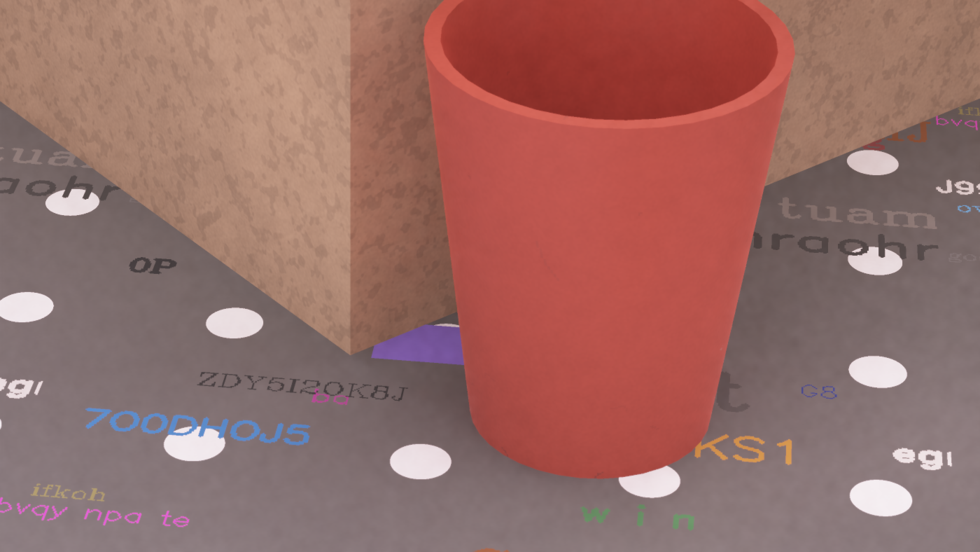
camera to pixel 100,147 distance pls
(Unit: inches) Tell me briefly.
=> It's 24.5 inches away.
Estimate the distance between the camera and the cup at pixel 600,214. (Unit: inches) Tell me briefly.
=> Roughly 19.5 inches from the viewpoint.
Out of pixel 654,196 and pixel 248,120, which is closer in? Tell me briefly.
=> Pretty sure it's pixel 654,196.
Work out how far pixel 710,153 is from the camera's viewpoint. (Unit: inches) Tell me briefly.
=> Pixel 710,153 sits about 19.4 inches away.
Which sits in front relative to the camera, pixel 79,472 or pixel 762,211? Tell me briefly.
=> Should be pixel 79,472.
